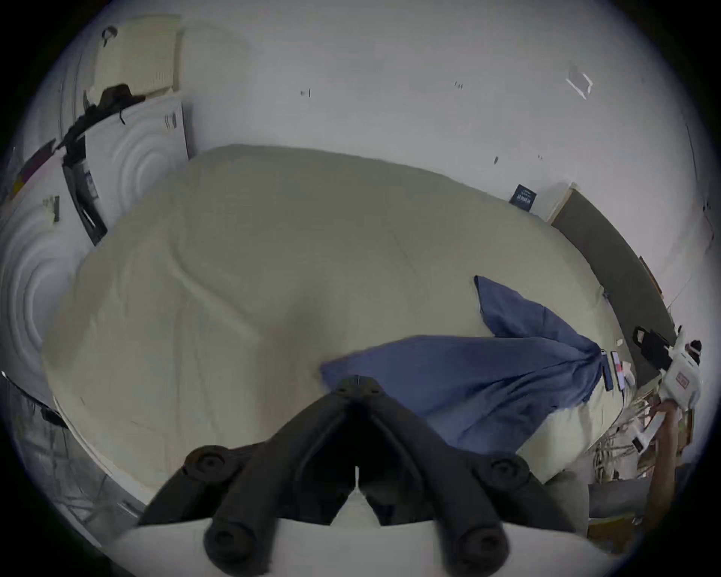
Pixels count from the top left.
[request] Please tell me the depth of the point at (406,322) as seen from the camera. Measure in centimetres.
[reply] Looks like 32.1 cm.
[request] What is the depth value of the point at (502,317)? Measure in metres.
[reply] It's roughly 0.342 m from the lens.
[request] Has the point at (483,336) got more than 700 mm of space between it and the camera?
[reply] No.
